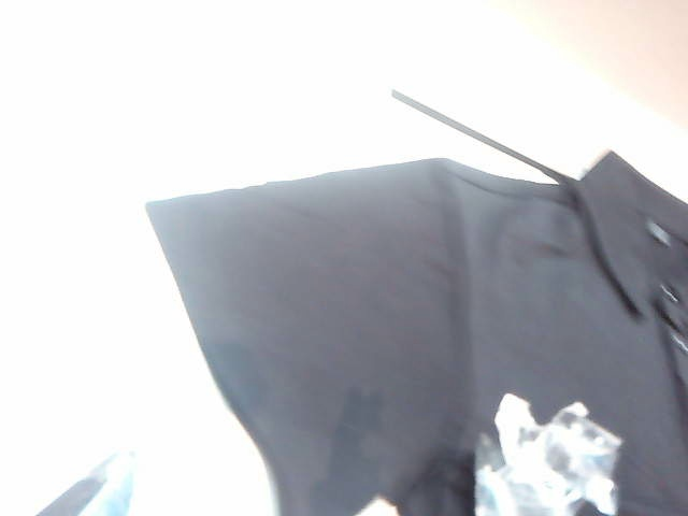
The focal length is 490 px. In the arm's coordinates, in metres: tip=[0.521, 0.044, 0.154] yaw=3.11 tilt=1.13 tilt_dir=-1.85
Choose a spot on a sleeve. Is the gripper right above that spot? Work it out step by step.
Sleeve: at (323, 302)
Going straight down, the gripper lands at: (184, 503)
Offset right in the image ≈ 0.047 m
Offset up in the image ≈ 0.092 m
Image right, in the arm's axes = (cos(yaw), sin(yaw)) = (cos(3.11), sin(3.11)) = (-1.000, 0.032)
Image up, in the arm's axes = (-sin(yaw), cos(yaw)) = (-0.032, -1.000)
Move = offset right * image right + offset up * image up = 0.047 * (-1.000, 0.032) + 0.092 * (-0.032, -1.000) = (-0.050, -0.090) m
New position = tip + move = (0.521, 0.044) + (-0.050, -0.090) = (0.471, -0.046) m
Length of the move = sqrt((-0.050)^2 + (-0.090)^2) = 0.103 m
Lined up (within 0.02 m)? 0.103 >= 0.02, so no
